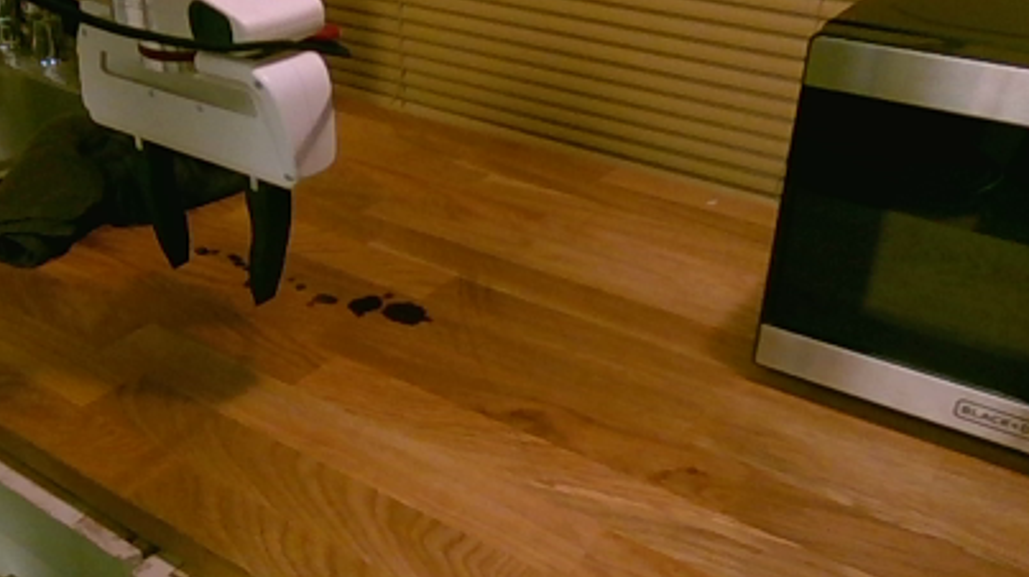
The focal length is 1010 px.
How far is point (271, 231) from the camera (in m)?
0.63
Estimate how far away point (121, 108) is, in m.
0.65
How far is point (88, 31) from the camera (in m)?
0.64
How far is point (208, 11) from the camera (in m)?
0.54
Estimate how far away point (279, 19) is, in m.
0.55
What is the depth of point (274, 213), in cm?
62.6
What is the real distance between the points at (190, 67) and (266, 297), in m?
0.15
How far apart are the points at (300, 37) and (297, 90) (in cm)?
3.0
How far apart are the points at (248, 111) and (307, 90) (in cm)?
3.8
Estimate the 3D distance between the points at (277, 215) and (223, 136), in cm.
5.9
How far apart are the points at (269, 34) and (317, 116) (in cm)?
5.4
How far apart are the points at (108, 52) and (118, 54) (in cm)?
1.0
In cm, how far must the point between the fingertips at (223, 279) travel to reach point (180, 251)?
4.1
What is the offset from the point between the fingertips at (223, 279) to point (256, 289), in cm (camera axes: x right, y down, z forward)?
3.0, 0.8, -3.7
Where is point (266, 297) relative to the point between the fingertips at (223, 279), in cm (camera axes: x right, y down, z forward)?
3.5, 1.3, -3.1
